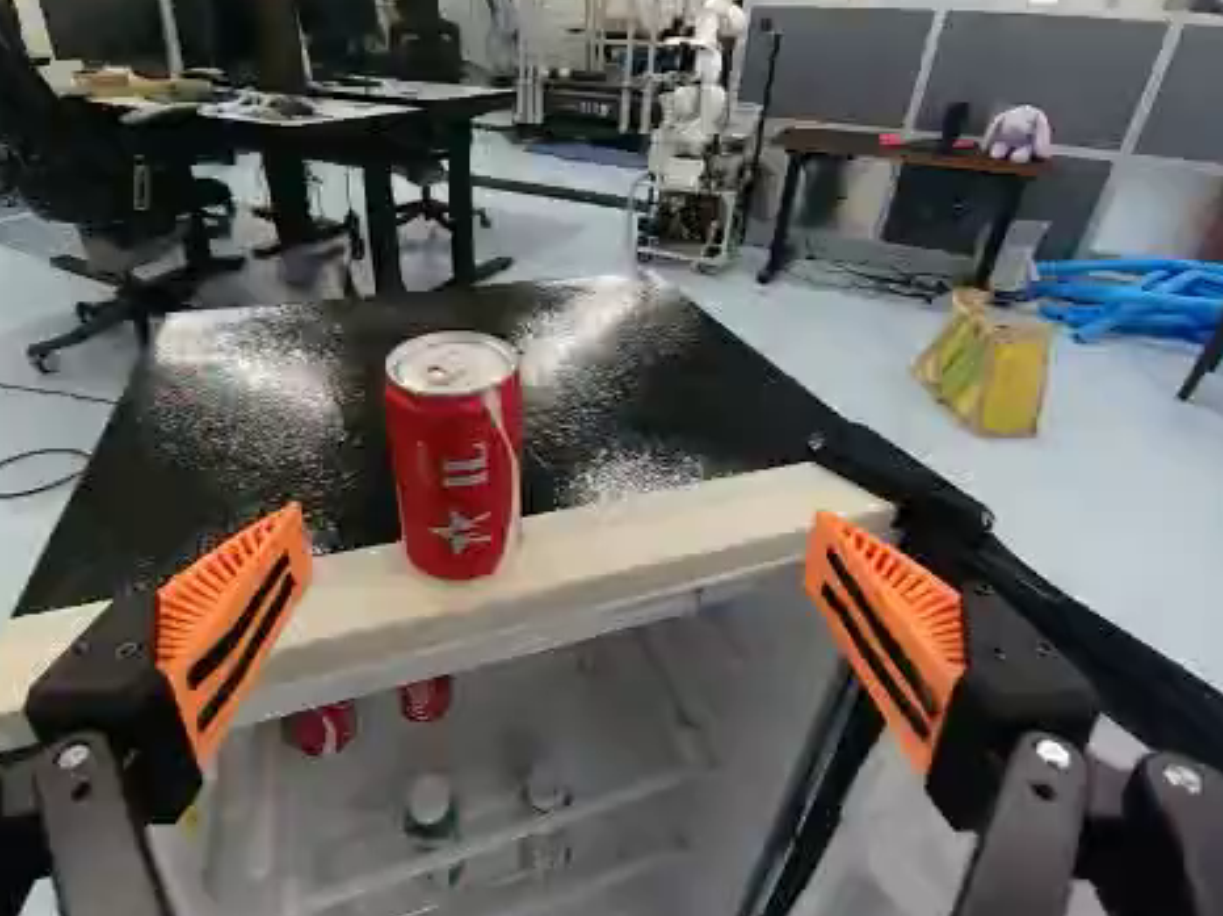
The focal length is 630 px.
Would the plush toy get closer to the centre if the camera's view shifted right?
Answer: Yes.
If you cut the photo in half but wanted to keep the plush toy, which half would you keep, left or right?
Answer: Right.
